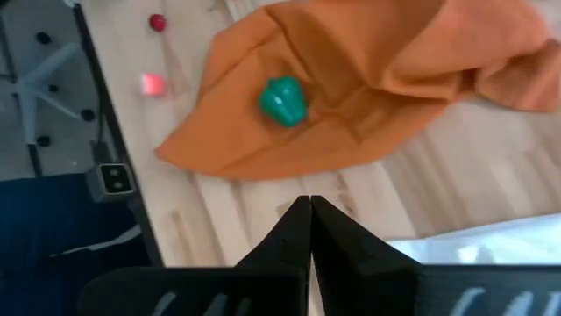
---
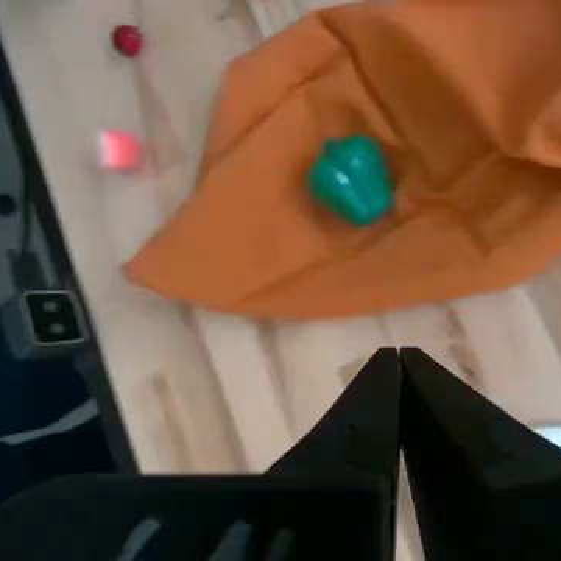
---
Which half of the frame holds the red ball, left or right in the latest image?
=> left
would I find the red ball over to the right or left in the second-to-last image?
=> left
